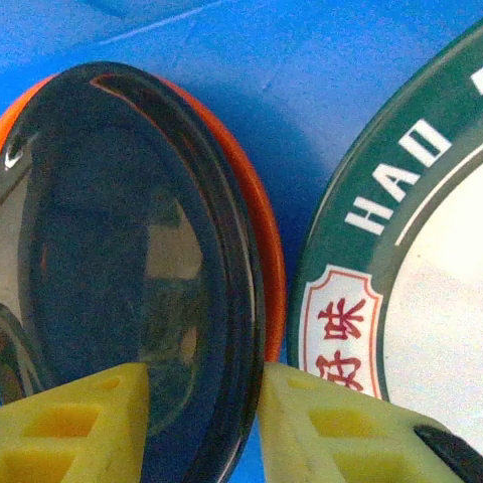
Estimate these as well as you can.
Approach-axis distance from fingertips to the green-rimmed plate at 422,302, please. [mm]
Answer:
18
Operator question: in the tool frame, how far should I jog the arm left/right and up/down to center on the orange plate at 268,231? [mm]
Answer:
18 right, 25 up
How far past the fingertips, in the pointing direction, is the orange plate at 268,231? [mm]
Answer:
31
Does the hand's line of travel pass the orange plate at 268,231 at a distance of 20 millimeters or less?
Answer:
No
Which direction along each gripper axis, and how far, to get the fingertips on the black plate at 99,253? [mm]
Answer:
37 left, 6 up, 54 forward
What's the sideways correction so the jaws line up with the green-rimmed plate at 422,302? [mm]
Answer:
58 right
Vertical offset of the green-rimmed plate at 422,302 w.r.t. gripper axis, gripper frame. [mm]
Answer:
11 up
